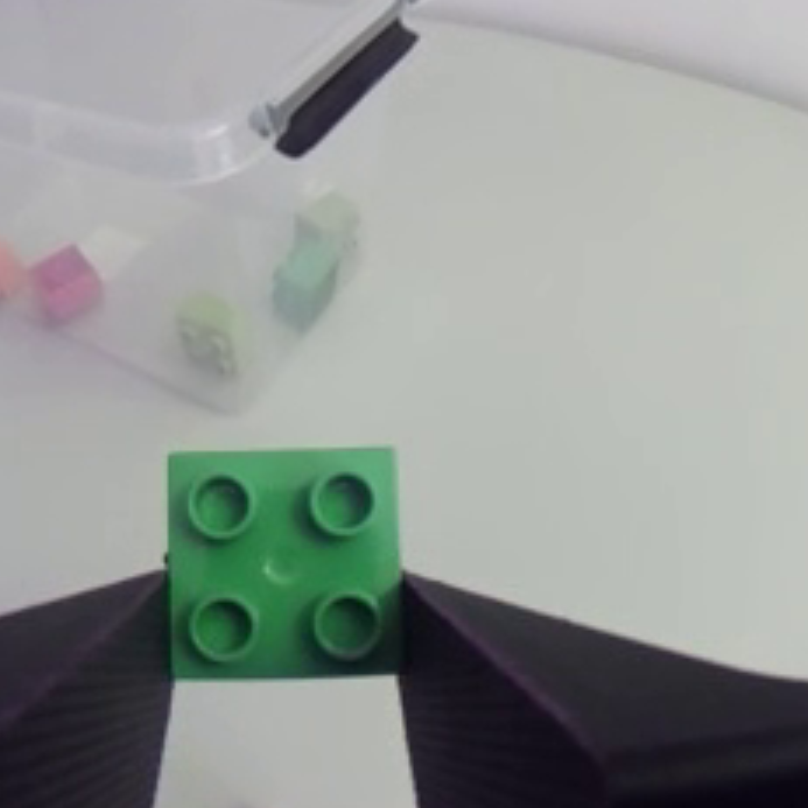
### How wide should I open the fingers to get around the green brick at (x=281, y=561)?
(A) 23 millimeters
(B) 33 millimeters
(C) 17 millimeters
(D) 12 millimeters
B

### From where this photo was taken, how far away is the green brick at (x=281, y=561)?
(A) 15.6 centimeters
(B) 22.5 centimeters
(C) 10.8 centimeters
C

